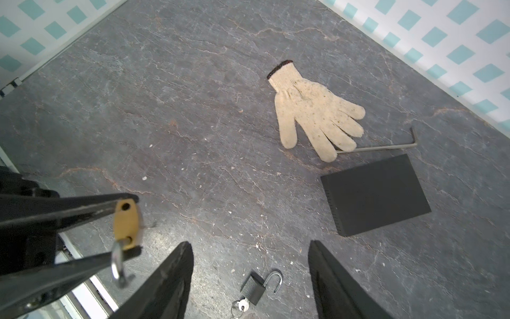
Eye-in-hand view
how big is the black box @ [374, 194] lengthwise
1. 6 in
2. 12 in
1
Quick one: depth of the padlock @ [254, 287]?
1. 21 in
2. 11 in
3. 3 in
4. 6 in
2
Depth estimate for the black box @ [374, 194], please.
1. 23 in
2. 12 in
2
